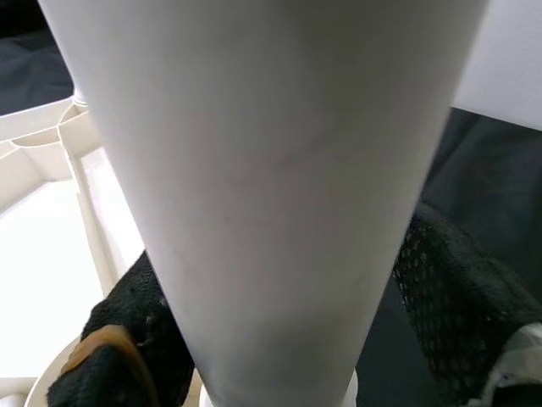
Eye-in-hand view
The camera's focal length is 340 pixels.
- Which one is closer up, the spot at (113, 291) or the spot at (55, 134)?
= spot at (113, 291)
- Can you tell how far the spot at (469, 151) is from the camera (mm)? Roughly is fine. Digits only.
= 283
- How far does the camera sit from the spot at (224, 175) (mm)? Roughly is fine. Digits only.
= 45
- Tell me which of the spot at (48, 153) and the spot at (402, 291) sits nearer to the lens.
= spot at (402, 291)
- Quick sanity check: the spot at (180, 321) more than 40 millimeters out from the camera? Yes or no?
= yes
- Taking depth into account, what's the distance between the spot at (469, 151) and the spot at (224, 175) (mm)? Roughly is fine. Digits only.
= 293
